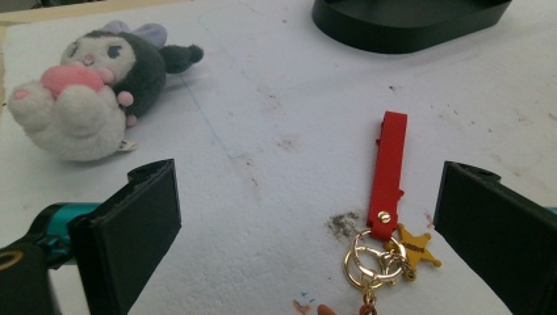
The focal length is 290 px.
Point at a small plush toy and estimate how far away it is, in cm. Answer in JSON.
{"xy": [74, 108], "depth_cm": 15.1}
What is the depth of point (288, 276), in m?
0.152
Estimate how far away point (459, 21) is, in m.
0.320
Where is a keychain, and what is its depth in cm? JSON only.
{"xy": [405, 252], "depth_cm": 16.1}
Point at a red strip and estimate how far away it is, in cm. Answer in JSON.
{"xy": [388, 193], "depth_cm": 18.3}
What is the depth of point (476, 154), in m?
0.221
